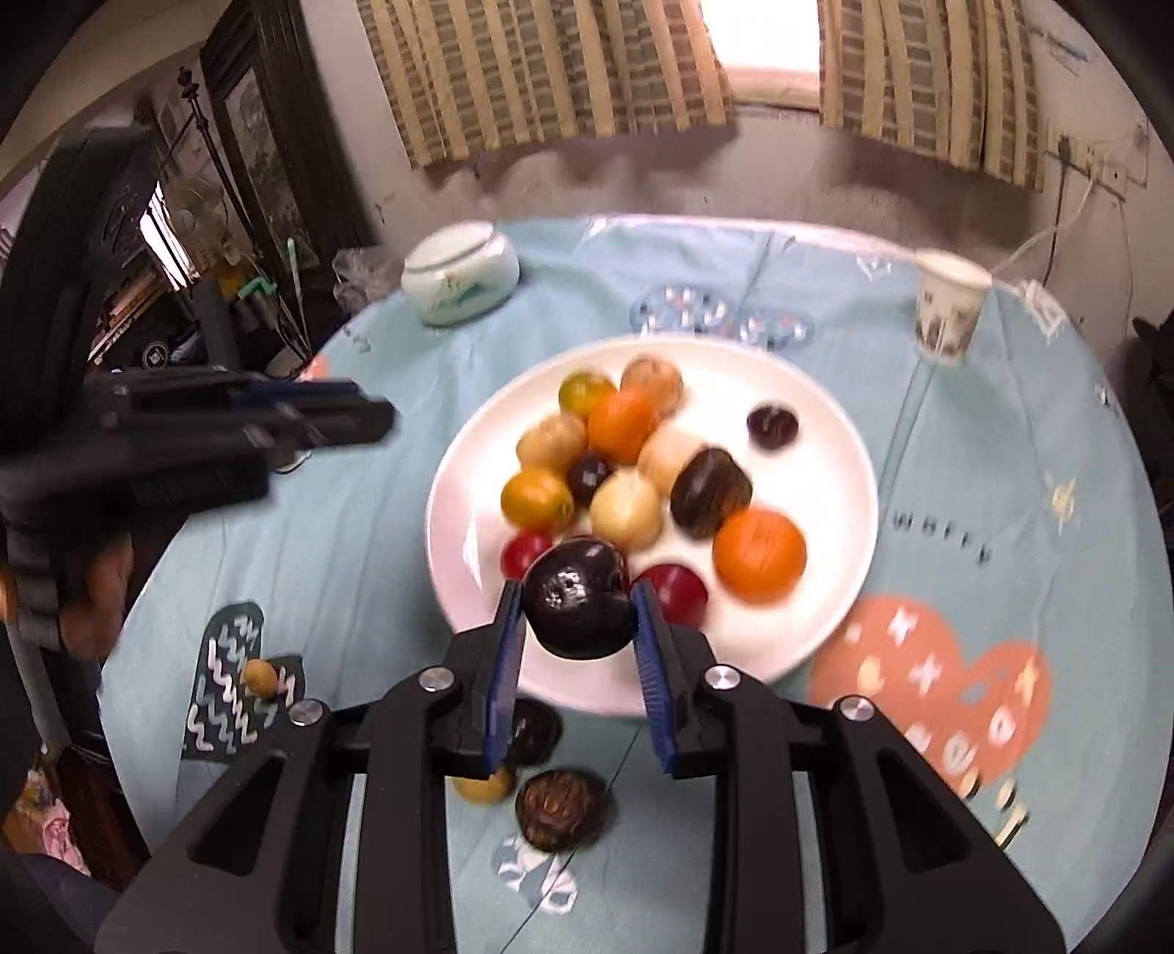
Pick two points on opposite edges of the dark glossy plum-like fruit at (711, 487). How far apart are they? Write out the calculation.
Actual span ≈ 4.2 cm
Opposite edges: (674, 520), (738, 465)
Span in pixels = √((738 - 674)² + (520 - 465)²) = 84 px
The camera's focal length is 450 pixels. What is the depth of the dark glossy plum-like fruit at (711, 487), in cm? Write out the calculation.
Distance = focal length × actual span / span in pixels = 450 × 4.2 / 84 = 22.5 cm
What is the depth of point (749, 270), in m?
0.41
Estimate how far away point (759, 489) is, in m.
0.25
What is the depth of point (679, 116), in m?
0.65
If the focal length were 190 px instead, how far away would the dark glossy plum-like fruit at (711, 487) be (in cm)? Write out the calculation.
Distance = focal length × actual span / span in pixels = 190 × 4.2 / 84 = 9.5 cm
